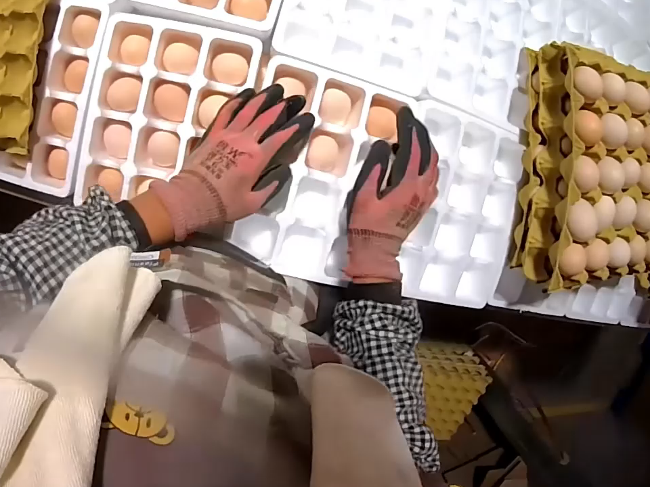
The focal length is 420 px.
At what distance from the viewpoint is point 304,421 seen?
0.20 m

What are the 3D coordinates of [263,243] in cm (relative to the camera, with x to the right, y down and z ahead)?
(-7.7, 0.0, 52.0)

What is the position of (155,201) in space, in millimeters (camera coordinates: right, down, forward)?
(-151, -36, 349)

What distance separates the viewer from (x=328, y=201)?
514 millimetres

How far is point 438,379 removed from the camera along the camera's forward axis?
1.18 meters

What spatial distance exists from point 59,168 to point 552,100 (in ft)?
2.02

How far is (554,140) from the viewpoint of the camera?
44.0cm

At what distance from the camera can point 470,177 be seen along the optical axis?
1.792 feet

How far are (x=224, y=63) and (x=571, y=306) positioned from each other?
0.64 meters

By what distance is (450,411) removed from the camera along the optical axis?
1.25 metres

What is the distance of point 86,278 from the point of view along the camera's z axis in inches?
7.62

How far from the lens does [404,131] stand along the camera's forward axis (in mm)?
392

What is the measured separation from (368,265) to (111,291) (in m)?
0.27

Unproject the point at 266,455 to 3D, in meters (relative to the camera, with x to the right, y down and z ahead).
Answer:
(-0.024, 0.103, 0.180)

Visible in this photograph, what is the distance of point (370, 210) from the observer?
1.288 feet
